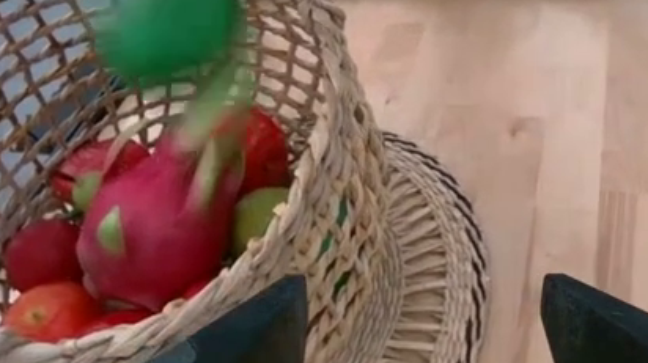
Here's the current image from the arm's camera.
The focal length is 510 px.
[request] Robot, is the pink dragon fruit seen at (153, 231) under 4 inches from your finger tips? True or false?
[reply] False
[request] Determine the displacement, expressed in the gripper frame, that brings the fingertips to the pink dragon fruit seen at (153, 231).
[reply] Left 5.4 inches / down 2.1 inches / forward 6.7 inches
